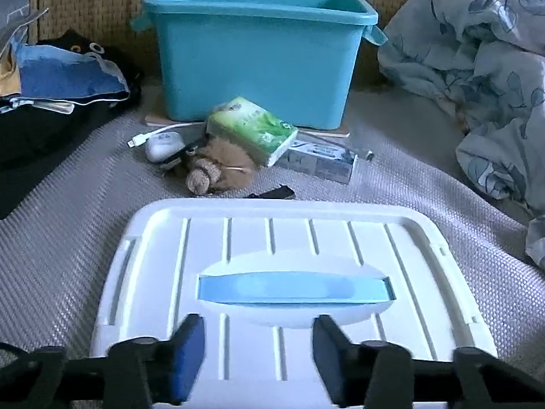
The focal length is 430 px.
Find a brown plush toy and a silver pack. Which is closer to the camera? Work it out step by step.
Brown plush toy: pixel (218, 168), depth ≈ 38.6 cm
Silver pack: pixel (321, 160), depth ≈ 42.6 cm
Depths: 38.6 < 42.6
Closer to the camera: brown plush toy
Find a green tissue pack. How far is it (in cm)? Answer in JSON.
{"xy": [252, 128], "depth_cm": 39.9}
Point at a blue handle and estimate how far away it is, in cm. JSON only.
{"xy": [292, 286], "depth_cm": 29.2}
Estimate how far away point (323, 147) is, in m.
0.44
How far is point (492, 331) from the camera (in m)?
0.28
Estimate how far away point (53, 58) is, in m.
0.50
